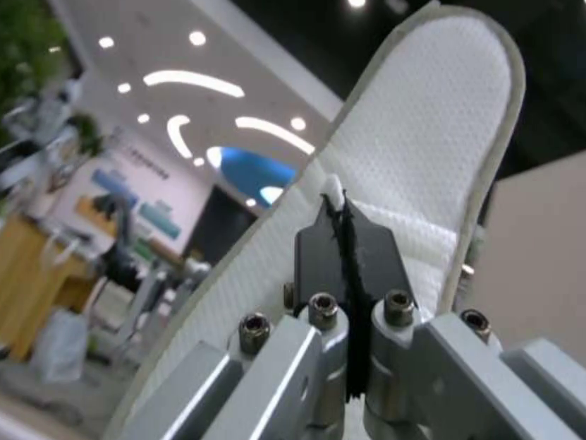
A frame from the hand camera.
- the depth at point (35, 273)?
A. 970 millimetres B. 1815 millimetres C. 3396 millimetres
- B. 1815 millimetres
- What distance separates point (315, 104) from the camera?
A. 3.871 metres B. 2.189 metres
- A. 3.871 metres
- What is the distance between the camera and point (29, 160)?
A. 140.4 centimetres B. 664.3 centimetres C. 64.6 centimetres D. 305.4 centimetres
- D. 305.4 centimetres
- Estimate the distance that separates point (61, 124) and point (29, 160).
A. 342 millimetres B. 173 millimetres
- A. 342 millimetres
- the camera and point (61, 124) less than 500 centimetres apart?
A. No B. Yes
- B. Yes
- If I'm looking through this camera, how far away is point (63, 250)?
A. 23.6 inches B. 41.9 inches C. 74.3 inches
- C. 74.3 inches
